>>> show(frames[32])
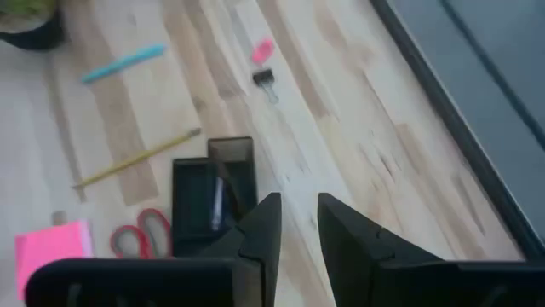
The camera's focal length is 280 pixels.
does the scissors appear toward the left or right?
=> left
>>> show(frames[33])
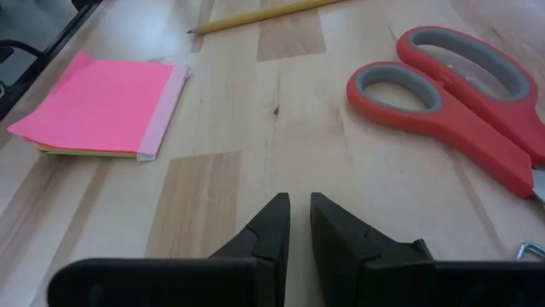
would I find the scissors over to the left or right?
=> right
